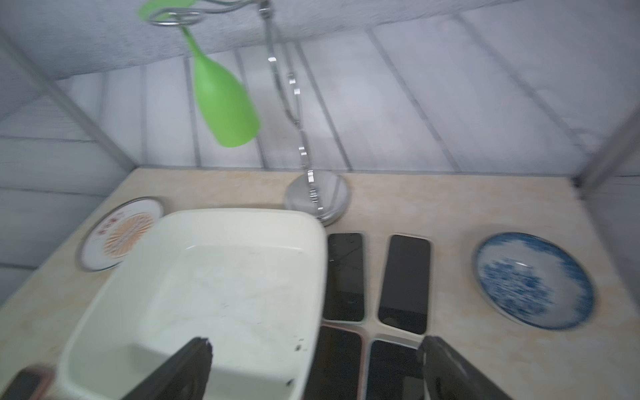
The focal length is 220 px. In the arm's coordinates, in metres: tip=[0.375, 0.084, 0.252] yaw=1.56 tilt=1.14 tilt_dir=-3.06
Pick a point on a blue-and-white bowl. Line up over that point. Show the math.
Blue-and-white bowl: at (534, 281)
Spot straight below the gripper: (354, 379)
Gap right in the image ≈ 0.238 m
Gap up in the image ≈ 0.097 m
Image right, in the arm's axes = (cos(yaw), sin(yaw)) = (cos(1.56), sin(1.56)) = (0.011, 1.000)
Image up, in the arm's axes = (-sin(yaw), cos(yaw)) = (-1.000, 0.011)
Move = gap right × image right + gap up × image up = 0.238 × (0.011, 1.000) + 0.097 × (-1.000, 0.011) = (-0.094, 0.239) m
Target = tip + move = (0.375, 0.084) + (-0.094, 0.239) = (0.281, 0.323) m
Length of the move = √((-0.094)² + 0.239²) = 0.257 m
Lined up to begin with (within 0.02 m)? 0.257 ≥ 0.02, so no
